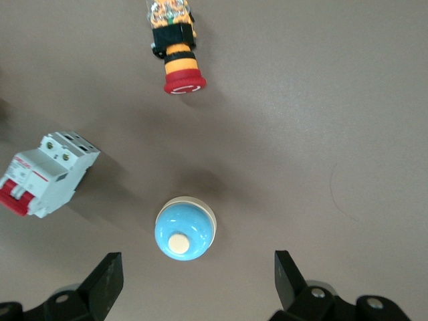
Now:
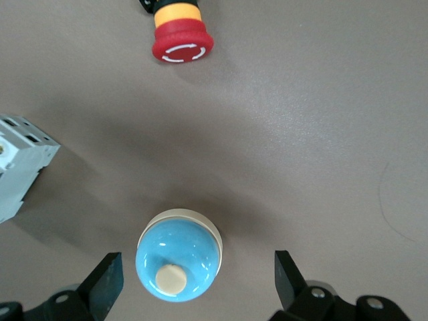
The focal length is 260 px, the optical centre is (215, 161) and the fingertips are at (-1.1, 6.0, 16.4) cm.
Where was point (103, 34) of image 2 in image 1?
[129, 73]
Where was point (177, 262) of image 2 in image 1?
[183, 232]
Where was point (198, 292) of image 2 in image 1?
[198, 254]
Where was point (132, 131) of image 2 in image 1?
[151, 141]
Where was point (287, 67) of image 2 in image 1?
[260, 94]
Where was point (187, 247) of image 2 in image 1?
[190, 222]
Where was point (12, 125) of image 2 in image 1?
[70, 139]
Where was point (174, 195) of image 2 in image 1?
[181, 186]
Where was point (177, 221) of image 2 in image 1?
[183, 205]
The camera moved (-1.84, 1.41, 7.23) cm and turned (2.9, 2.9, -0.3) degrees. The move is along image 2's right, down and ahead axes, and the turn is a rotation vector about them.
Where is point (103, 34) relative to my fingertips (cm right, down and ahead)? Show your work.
In image 1: (129, 73)
Lens distortion: small
With the camera's turn undone = (129, 73) rotated by (-2.9, -2.9, 0.3) degrees = (116, 86)
Disparity in y = 86 - 34 = 52 px
Pixels from centre = 86 - 161 = -75 px
Depth = (focal length * move down - pixels from centre * move ahead) / disparity = (260 * 1.41 - (-75) * 7.23) / 52 = (366.6 - (-542.25)) / 52 = 908.85 / 52 = 17.5 cm
Right of the camera ~ -7.7 cm
Down from the camera ~ -8.7 cm
Offset = (right, down, depth) - fingertips = (-7.7, -8.7, 17.5) - (-1.1, 6.0, 16.4) = (-6.6, -14.7, 1.1) cm
Between the fingers? no
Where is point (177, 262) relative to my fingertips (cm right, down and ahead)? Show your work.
In image 1: (183, 232)
Lens distortion: small
With the camera's turn undone = (183, 232) rotated by (-2.9, -2.9, 0.3) degrees = (169, 247)
Disparity in y = 247 - 262 = -15 px
Pixels from centre = 247 - 161 = 86 px
Depth = (focal length * move down - pixels from centre * move ahead) / disparity = (260 * 1.41 - 86 * 7.23) / (-15) = (366.6 - 621.78) / (-15) = -255.18 / (-15) = 17.0 cm
Right of the camera = (x - centre x) * depth / focal length = (177 - 215) * 17.0 / 260 = -2.5 cm
Down from the camera = (y - centre y) * depth / focal length = (262 - 161) * 17.0 / 260 = 6.6 cm
Offset = (right, down, depth) - fingertips = (-2.5, 6.6, 17.0) - (-1.1, 6.0, 16.4) = (-1.4, 0.6, 0.6) cm
Between the fingers? maybe
